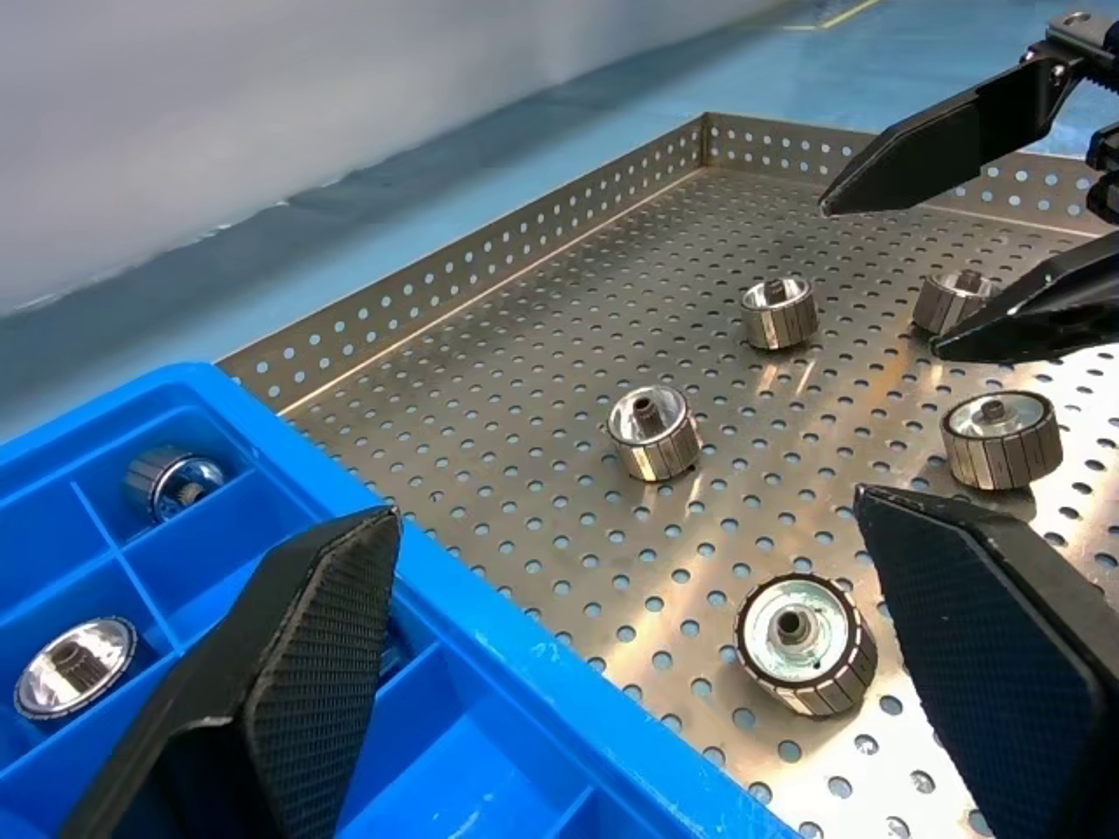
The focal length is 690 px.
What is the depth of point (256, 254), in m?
0.508
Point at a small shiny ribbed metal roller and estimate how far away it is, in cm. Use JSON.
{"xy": [1000, 436], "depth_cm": 24.2}
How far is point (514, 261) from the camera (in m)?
0.434
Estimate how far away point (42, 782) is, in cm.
17.9
